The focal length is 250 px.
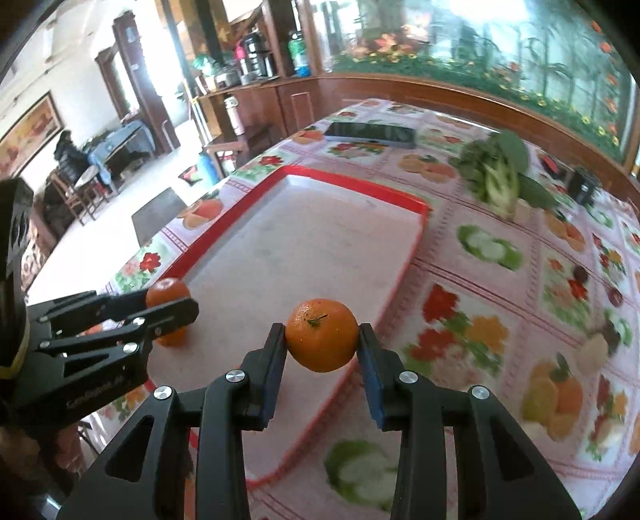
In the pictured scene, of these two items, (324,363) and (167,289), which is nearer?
(324,363)

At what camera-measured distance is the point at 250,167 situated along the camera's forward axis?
1.213 ft

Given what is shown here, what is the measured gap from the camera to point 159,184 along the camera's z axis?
85.77 inches

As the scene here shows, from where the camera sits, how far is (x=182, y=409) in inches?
2.47

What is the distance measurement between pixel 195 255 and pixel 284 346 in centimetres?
19.3

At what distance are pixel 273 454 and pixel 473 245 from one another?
271mm

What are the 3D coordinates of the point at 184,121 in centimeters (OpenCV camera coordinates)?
(-240.8, -261.7, 337.3)

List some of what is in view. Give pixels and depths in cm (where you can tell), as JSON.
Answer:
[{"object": "dark flat phone", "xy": [370, 134], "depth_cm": 38.8}, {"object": "small black box", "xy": [584, 186]}, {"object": "short green stem", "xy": [315, 322], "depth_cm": 10.8}]

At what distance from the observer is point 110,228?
1.89m

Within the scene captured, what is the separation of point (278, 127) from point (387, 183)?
1.32m

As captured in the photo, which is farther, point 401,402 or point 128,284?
point 128,284

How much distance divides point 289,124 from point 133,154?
3179 mm

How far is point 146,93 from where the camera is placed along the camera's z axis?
2.04 metres

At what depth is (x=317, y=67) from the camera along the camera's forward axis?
3.426 ft

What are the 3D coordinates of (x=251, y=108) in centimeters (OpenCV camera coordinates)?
(-42.4, -101.1, 129.5)

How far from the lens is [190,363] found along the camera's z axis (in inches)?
7.51

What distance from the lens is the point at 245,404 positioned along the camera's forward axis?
7.0cm

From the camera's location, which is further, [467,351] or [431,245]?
[431,245]
